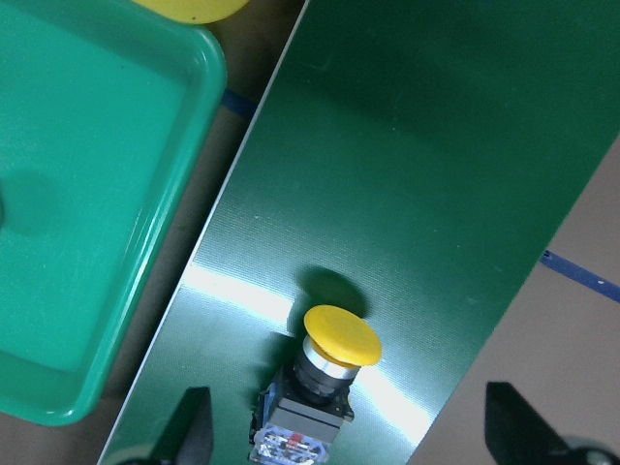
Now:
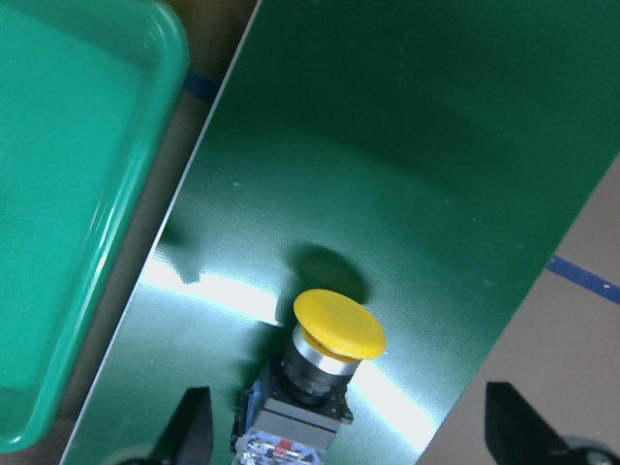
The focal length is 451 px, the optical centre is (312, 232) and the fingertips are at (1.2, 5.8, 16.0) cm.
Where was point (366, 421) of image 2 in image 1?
[368, 418]
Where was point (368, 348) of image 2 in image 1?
[366, 357]
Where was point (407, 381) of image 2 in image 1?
[404, 384]
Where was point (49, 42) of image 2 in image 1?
[104, 63]
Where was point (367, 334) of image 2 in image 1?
[366, 345]
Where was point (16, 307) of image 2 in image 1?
[68, 295]
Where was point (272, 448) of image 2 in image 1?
[285, 440]
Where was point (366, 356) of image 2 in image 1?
[365, 363]
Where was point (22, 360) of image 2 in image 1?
[72, 344]
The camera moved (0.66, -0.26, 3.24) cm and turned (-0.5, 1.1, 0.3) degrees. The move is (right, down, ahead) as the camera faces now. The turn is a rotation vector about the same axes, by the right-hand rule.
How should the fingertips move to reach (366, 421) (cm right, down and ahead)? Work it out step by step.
Same point in image 1: (368, 418)
Lens distortion: small
With the camera's turn undone = (368, 418) rotated by (0.5, -1.1, -0.3) degrees = (360, 413)
Shift in y = 413 - 421 = -8 px, too small to triangulate
Estimated depth: about 20.5 cm
Right of the camera = (x - centre x) * depth / focal length = (366 - 312) * 20.5 / 451 = 2.5 cm
Down from the camera = (y - centre y) * depth / focal length = (421 - 232) * 20.5 / 451 = 8.6 cm
From the fingertips = (right, down, depth) - fingertips = (2.5, 8.6, 20.5) - (1.2, 5.8, 16.0) = (1.3, 2.8, 4.5) cm
Between the fingers? no
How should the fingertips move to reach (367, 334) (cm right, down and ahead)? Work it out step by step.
Same point in image 1: (366, 345)
Lens distortion: small
With the camera's turn undone = (366, 345) rotated by (0.5, -1.1, -0.3) degrees = (358, 340)
Shift in x = 358 - 367 = -9 px, too small to triangulate
Estimated depth: about 16.6 cm
Right of the camera = (x - centre x) * depth / focal length = (367 - 312) * 16.6 / 451 = 2.0 cm
Down from the camera = (y - centre y) * depth / focal length = (334 - 232) * 16.6 / 451 = 3.8 cm
From the fingertips = (right, down, depth) - fingertips = (2.0, 3.8, 16.6) - (1.2, 5.8, 16.0) = (0.8, -2.0, 0.6) cm
Between the fingers? no
